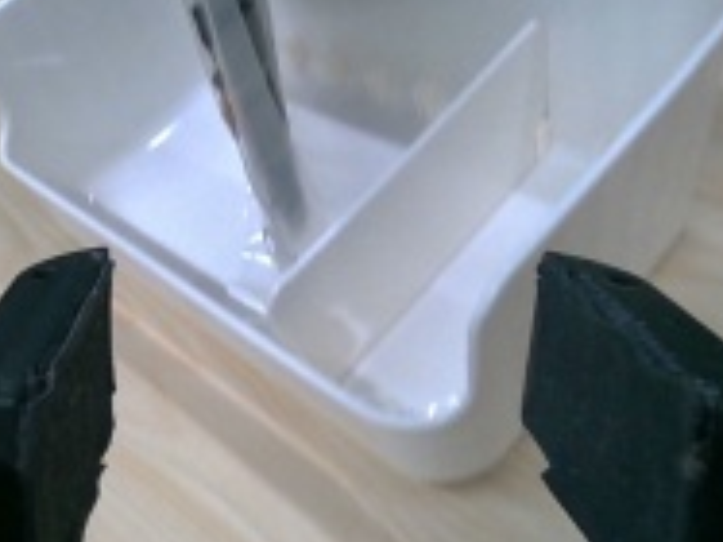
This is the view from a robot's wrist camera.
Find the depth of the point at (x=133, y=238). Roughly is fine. 33 cm
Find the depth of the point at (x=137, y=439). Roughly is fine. 28 cm
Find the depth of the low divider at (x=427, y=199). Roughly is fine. 26 cm
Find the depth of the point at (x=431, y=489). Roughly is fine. 25 cm
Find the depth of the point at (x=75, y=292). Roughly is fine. 8 cm
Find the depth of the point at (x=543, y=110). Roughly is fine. 29 cm
